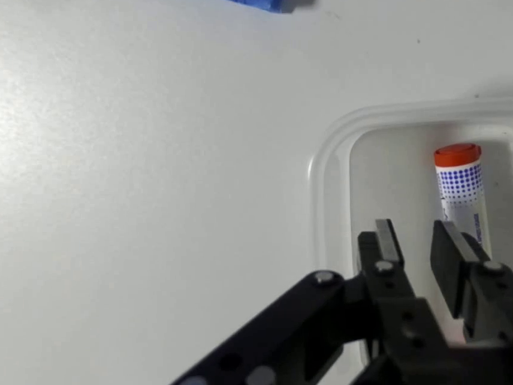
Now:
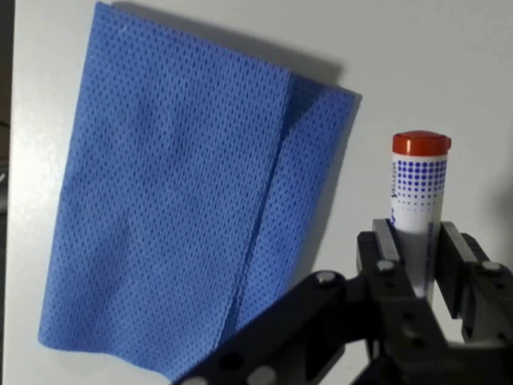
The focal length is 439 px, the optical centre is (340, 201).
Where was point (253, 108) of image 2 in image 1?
out of view
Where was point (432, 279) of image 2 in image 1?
on the gripper
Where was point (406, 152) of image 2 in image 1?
moved
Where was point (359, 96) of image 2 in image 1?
out of view
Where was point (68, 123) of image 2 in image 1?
out of view
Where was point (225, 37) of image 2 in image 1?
out of view
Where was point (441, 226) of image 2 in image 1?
on the gripper
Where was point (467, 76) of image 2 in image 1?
out of view
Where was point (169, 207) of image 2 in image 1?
out of view
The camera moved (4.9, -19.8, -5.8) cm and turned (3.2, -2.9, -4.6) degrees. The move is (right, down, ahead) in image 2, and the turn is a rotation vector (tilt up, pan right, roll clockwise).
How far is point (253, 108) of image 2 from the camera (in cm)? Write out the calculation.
Same point in image 1: out of view, so can't triangulate
Estimated depth ≈ 20.2 cm
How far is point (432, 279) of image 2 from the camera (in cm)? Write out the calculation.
Same point in image 1: it moves with the camera, so can't triangulate
Estimated depth ≈ 16.4 cm
